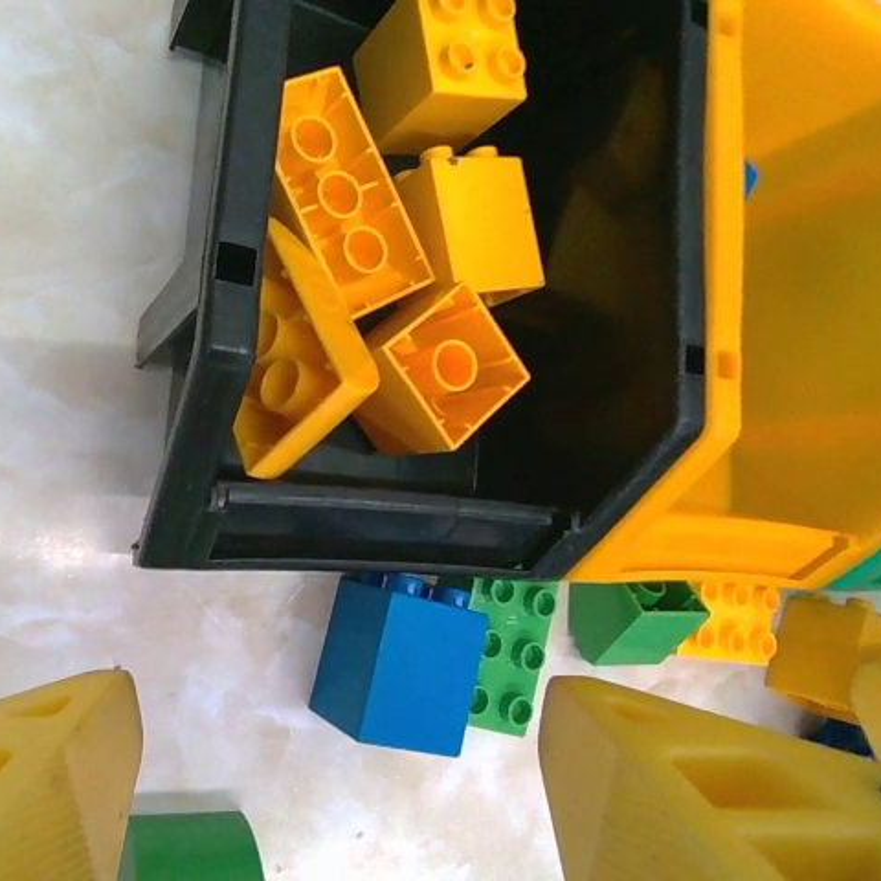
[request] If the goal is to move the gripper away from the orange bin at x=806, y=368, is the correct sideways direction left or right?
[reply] Left.
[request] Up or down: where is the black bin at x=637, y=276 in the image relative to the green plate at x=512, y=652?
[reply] Up.
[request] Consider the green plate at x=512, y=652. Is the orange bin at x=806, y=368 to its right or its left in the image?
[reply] Right.
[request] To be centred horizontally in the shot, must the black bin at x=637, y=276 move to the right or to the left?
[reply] Left.
